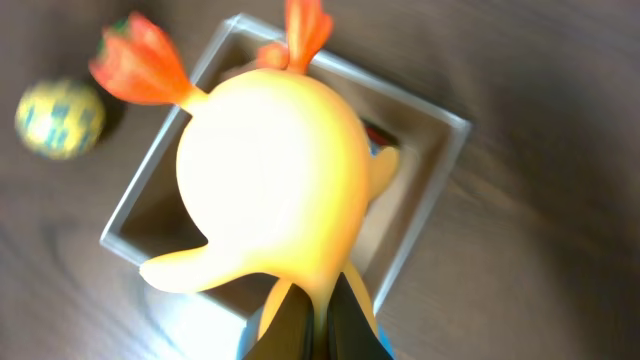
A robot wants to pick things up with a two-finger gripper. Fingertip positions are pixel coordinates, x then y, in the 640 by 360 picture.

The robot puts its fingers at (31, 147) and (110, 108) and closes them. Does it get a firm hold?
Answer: Yes

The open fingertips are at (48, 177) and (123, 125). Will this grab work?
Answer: No

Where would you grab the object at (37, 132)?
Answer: [[49, 163], [90, 78]]

